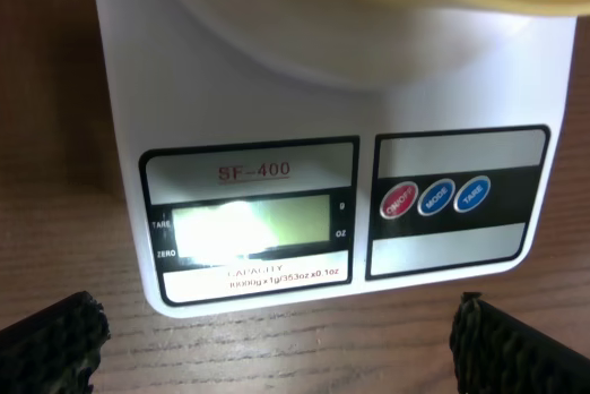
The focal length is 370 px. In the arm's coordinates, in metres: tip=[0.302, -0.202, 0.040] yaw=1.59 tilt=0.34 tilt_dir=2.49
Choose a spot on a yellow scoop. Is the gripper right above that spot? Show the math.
Yellow scoop: at (509, 2)
Where the gripper would land: (259, 269)
Error right in the picture ≈ 0.029 m
Error up in the picture ≈ 0.069 m
Picture right, in the arm's axes = (cos(yaw), sin(yaw)) = (cos(1.59), sin(1.59)) = (-0.019, 1.000)
Picture up, in the arm's axes = (-sin(yaw), cos(yaw)) = (-1.000, -0.019)
Move = error right × picture right + error up × picture up = 0.029 × (-0.019, 1.000) + 0.069 × (-1.000, -0.019) = (-0.070, 0.028) m
Goal = tip + move = (0.302, -0.202) + (-0.070, 0.028) = (0.232, -0.174) m
Distance to move = √((-0.070)² + 0.028²) = 0.075 m
Lined up (within 0.02 m)? 0.075 ≥ 0.02, so no
